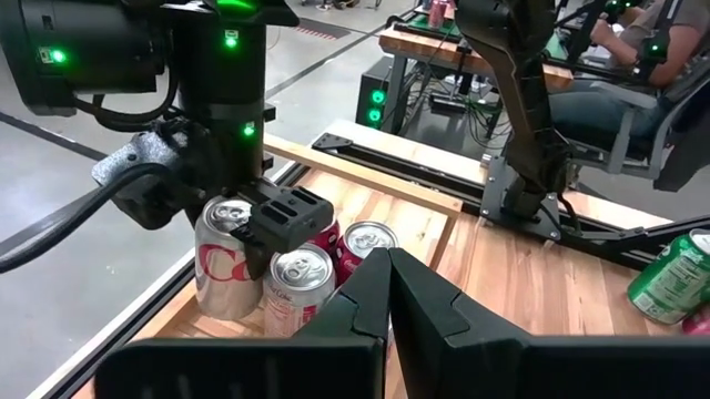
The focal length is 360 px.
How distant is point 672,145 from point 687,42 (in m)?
0.576

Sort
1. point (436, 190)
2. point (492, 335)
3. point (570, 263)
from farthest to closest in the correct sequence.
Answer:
point (436, 190) → point (570, 263) → point (492, 335)

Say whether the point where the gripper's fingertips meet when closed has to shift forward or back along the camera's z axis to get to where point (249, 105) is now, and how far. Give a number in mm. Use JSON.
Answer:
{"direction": "forward", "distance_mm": 133}

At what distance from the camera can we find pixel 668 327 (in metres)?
0.461

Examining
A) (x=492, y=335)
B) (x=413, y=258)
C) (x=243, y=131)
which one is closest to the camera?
(x=492, y=335)

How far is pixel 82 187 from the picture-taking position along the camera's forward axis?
1.763 meters

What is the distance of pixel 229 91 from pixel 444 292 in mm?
206

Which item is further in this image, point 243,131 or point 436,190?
point 436,190

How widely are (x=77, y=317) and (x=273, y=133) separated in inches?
58.70

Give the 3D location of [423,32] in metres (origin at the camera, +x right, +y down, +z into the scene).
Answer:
(0.289, -0.745, 1.567)

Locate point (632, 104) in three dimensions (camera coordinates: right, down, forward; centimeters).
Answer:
(115.3, -40.9, 148.5)

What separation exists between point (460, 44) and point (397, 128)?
64.1cm

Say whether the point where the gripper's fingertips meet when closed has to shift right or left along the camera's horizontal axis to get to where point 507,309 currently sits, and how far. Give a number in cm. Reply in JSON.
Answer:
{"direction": "right", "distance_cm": 18.3}

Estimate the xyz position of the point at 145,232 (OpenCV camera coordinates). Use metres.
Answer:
(-0.940, 0.132, 1.587)

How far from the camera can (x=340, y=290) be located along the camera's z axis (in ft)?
0.250

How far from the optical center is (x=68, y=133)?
6.967ft

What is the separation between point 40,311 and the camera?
1.239 metres

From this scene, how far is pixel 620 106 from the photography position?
5.089 feet

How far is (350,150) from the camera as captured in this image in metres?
0.689

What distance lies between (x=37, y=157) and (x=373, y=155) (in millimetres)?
2136

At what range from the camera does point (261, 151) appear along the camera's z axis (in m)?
0.274

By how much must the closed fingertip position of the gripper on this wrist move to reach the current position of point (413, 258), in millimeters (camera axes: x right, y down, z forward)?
(5, -4, -14)

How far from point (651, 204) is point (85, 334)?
277.1 centimetres

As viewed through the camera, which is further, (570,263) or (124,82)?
(570,263)

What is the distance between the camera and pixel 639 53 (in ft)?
4.539

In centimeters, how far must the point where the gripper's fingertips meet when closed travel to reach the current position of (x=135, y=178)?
17.1

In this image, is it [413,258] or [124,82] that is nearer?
[413,258]
